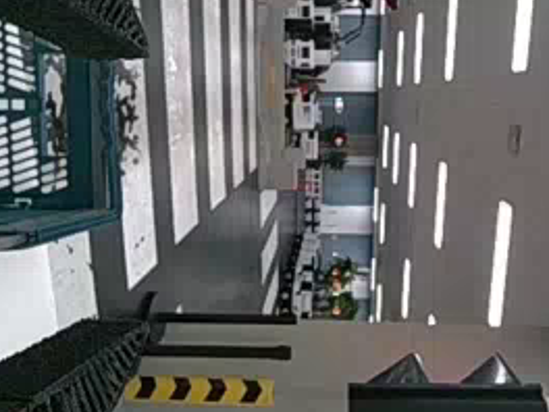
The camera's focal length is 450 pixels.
(1) I'd like the distance from the camera to point [547, 138]. Reply in plain English.
Solution: Looking through the camera, point [547, 138] is about 3.19 metres away.
(2) Need depth of point [435, 117] from the camera. Reply in plain English.
Solution: Point [435, 117] lies at roughly 6.76 metres from the camera.
(3) Point [404, 227] is how far from point [250, 375]? Reply in plain English.
Solution: As the crow flies, point [250, 375] to point [404, 227] is 7.10 metres.
